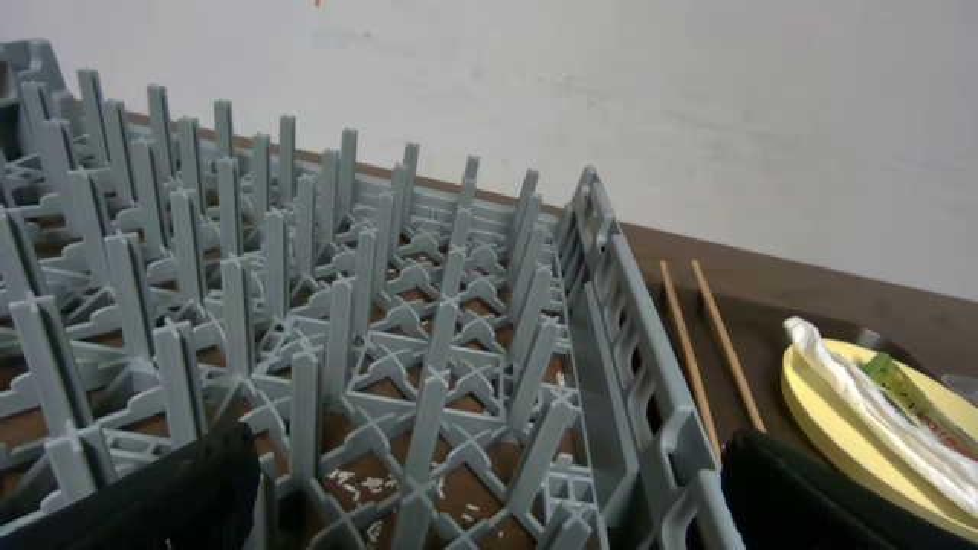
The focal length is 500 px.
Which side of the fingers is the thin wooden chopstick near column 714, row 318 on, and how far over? 7.8 inches right.
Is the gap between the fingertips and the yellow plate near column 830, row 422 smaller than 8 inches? Nope.
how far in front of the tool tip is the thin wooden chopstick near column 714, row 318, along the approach 12.3 inches.
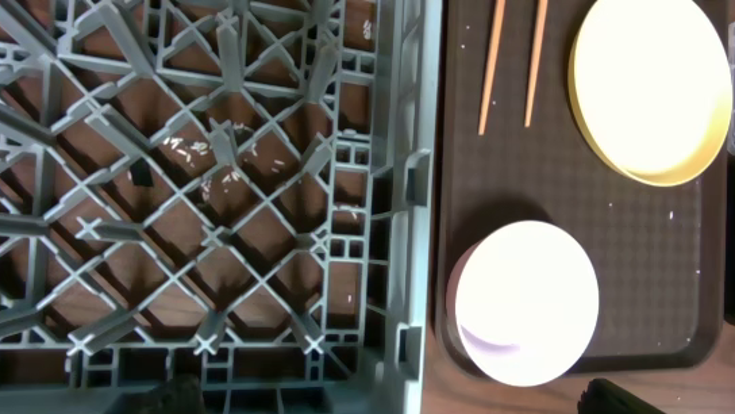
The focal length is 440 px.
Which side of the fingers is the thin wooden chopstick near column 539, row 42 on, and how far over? 4.9 inches right.
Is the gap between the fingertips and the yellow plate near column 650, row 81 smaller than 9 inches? Nope.
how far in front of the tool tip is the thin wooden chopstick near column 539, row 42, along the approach 13.3 inches.
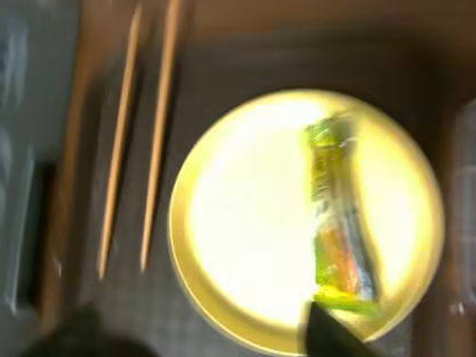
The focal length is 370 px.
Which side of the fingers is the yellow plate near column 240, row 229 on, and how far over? 1.3 inches right.
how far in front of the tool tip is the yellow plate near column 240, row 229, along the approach 7.1 inches.
